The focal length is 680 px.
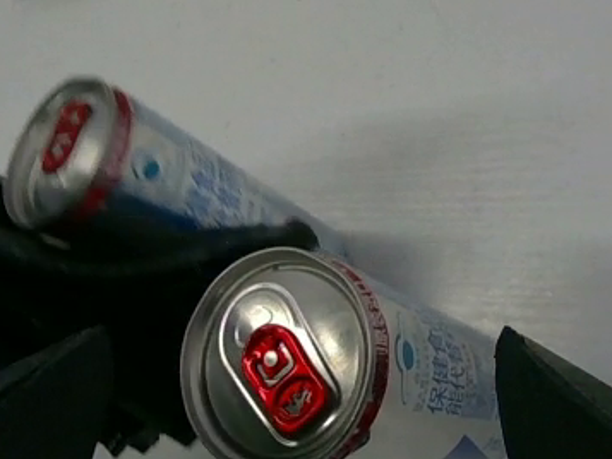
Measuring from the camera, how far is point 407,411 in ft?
0.49

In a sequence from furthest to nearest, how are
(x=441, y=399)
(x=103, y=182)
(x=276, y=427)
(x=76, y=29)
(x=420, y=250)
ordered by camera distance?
(x=76, y=29) > (x=420, y=250) > (x=103, y=182) > (x=441, y=399) > (x=276, y=427)

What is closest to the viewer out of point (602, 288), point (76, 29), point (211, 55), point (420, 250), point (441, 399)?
point (441, 399)

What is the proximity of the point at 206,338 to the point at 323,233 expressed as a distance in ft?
0.49

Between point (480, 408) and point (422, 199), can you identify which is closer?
point (480, 408)

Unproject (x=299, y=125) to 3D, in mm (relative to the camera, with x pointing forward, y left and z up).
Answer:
(339, 3, 51)

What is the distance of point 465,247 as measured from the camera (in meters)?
0.28

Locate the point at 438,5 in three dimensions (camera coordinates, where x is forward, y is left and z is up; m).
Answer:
(0.316, -0.061, 0.103)

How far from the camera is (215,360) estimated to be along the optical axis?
156 mm

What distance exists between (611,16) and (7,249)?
23.8 centimetres

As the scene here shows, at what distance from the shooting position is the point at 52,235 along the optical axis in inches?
7.70

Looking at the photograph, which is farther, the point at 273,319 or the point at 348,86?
the point at 348,86

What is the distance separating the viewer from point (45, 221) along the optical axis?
0.637ft

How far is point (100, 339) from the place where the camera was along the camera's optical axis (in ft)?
0.48

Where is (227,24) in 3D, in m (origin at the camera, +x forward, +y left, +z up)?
(0.387, 0.044, 0.115)

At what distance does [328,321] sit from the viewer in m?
0.14

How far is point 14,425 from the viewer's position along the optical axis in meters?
0.11

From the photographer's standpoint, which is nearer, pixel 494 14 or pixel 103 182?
pixel 103 182

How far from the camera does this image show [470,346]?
0.655 ft

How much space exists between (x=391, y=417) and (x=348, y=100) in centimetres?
21.1

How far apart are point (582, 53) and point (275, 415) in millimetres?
207

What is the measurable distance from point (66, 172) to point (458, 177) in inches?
6.37

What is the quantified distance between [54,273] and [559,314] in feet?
0.58
